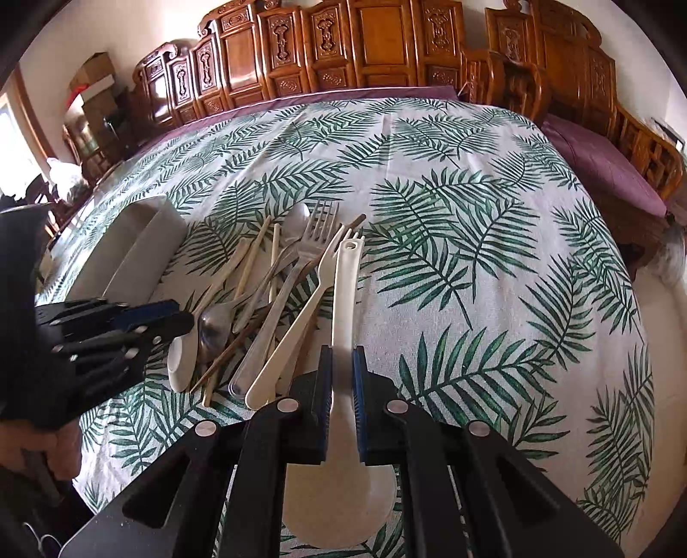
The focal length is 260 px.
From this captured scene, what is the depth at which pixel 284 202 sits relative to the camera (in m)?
0.278

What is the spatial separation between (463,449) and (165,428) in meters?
0.208

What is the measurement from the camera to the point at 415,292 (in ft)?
0.628

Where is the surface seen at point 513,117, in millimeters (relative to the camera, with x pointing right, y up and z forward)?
(355, 356, 373)

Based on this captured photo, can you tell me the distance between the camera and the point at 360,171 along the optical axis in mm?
292

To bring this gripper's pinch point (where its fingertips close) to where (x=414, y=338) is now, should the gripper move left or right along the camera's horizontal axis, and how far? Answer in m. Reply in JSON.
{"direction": "right", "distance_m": 0.048}

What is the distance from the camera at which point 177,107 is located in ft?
3.628

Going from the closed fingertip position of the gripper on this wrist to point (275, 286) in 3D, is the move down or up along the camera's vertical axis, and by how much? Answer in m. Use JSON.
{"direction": "up", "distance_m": 0.039}

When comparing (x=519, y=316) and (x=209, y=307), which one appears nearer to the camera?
(x=519, y=316)

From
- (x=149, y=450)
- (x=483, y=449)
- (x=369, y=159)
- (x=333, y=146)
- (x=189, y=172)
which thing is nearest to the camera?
(x=483, y=449)

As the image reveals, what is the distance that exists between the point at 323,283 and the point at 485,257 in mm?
137

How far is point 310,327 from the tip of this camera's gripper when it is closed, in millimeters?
63

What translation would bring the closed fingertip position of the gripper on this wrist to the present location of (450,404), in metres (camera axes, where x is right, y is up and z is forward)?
(0.066, -0.034, 0.014)

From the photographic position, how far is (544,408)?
0.411ft

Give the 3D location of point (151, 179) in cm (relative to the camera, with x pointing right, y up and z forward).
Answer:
(-42.6, 24.7, 44.1)

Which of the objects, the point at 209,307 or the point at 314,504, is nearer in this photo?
the point at 314,504

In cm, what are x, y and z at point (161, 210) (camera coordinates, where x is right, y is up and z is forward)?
(-19.8, 8.7, 23.2)

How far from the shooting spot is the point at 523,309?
16.8 centimetres

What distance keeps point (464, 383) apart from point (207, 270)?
24.3 centimetres

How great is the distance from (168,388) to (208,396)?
0.152 ft

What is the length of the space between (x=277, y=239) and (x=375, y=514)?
23.2cm

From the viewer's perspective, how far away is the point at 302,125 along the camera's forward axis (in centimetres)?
41.6

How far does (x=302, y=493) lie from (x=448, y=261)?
0.196 m

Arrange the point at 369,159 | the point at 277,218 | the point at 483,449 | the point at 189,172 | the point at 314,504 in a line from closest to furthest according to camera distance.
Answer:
the point at 483,449 < the point at 314,504 < the point at 277,218 < the point at 369,159 < the point at 189,172

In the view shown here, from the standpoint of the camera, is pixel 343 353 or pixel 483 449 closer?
pixel 483 449

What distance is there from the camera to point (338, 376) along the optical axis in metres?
0.123

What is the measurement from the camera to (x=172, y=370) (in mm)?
170
